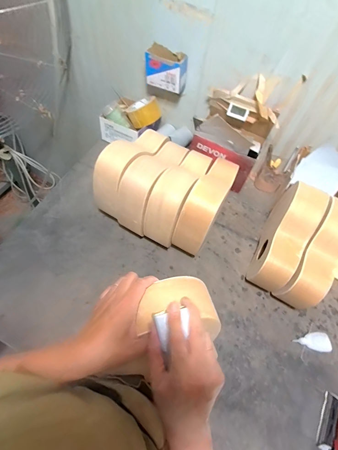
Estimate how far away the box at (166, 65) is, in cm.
73.4
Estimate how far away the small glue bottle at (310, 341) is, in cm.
61.6
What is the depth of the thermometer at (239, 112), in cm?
73.0
